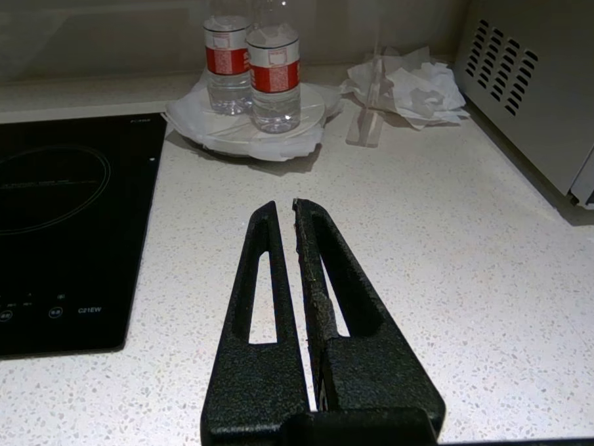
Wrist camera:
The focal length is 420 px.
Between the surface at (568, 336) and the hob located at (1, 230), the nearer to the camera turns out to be the surface at (568, 336).
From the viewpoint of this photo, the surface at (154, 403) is 31.4 cm away.
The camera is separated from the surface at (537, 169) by 52.6 cm.
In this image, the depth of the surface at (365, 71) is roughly 67.0 cm.
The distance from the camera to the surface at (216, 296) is 39.2 cm.
